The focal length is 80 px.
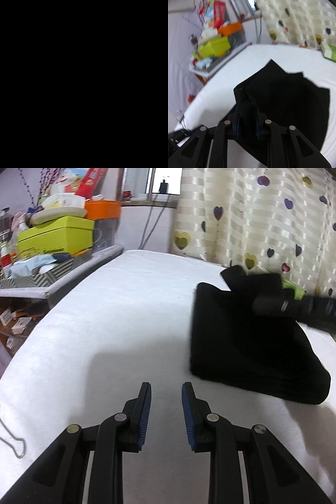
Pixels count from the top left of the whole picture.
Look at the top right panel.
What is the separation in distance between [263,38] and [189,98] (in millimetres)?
1109

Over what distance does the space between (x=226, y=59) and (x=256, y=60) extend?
258 mm

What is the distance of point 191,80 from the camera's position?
0.870 meters

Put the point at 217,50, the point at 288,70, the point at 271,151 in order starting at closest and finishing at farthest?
the point at 271,151
the point at 288,70
the point at 217,50

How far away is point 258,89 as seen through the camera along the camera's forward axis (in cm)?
16.8

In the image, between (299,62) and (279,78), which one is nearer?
(279,78)

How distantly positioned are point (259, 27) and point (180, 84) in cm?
110.7

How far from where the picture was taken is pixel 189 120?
0.205 metres

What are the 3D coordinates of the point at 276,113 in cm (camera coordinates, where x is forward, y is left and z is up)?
(14.5, -4.9, -5.8)

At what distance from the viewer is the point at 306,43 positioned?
35.5 cm

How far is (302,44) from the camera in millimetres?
363

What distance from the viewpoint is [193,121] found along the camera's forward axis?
0.199 m

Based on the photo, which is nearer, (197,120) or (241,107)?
(241,107)

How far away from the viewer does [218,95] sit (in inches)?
10.02

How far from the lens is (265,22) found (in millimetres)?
367

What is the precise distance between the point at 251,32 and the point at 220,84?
0.543m

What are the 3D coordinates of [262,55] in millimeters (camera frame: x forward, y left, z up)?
(357, -52, 133)
